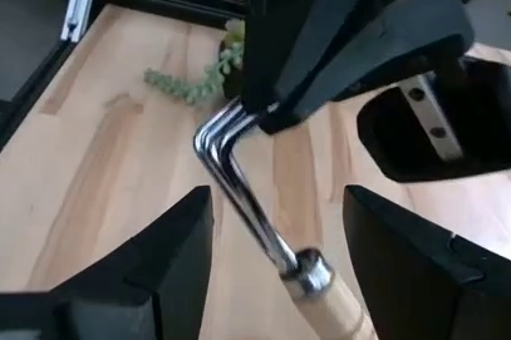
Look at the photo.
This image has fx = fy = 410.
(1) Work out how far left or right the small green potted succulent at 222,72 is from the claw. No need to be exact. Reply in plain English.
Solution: Roughly 4 cm left for the small green potted succulent at 222,72.
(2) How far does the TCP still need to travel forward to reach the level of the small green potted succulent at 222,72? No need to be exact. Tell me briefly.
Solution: About 31 cm along the axis.
